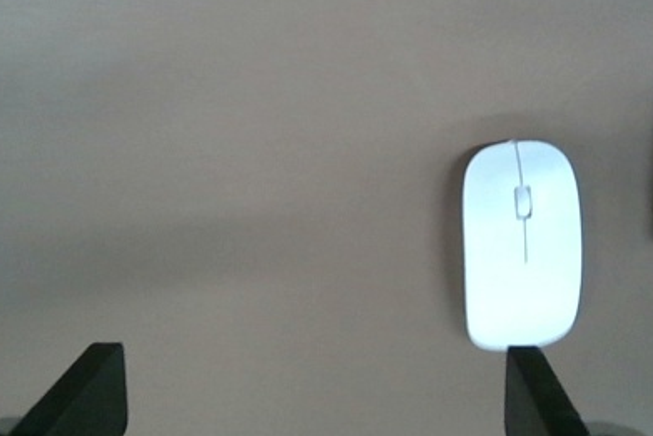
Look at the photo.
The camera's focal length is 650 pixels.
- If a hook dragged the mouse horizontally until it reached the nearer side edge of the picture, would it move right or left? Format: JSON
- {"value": "right"}
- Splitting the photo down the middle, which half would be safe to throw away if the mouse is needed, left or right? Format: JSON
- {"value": "left"}
